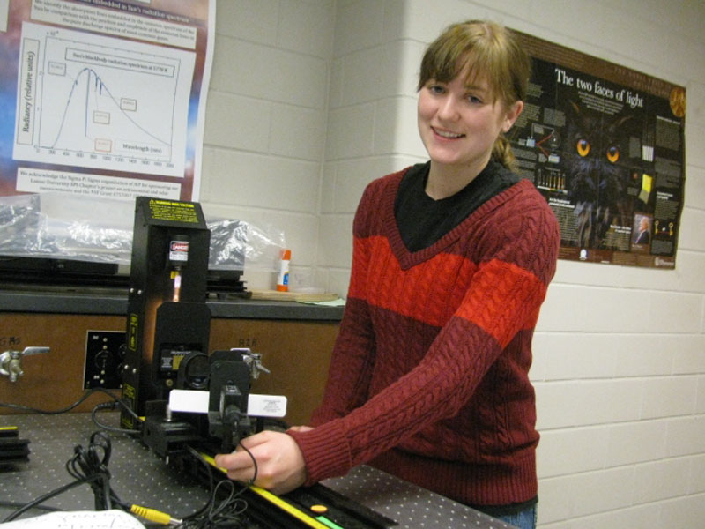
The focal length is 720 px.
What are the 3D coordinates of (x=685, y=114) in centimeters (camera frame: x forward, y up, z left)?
(279, 58, -128)

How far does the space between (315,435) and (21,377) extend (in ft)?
2.67

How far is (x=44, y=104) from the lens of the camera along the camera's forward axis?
1.89 metres

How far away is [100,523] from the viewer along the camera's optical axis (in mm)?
798

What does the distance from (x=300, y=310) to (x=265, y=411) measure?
34.6 inches

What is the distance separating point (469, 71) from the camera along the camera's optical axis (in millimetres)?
1196

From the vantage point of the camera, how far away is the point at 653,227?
2.71 metres

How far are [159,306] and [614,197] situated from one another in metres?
1.85

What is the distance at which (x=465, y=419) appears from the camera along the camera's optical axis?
1.25 metres

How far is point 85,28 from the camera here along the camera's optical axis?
1934 mm

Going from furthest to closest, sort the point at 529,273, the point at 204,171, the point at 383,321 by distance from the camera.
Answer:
the point at 204,171 > the point at 383,321 > the point at 529,273

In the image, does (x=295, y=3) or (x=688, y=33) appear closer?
(x=295, y=3)

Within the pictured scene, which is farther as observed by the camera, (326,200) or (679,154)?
(679,154)

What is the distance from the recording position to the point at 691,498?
9.60ft

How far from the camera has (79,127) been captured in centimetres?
194

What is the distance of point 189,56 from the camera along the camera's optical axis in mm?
2076

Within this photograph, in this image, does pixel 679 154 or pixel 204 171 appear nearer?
pixel 204 171

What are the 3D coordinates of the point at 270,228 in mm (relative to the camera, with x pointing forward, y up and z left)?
(2193, 108, 247)

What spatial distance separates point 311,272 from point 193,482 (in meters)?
1.28

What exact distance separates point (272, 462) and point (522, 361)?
0.52 m

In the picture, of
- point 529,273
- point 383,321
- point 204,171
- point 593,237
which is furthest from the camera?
point 593,237

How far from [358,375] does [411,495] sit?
1.14 ft

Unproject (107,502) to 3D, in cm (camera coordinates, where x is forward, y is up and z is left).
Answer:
(91, -30, 31)
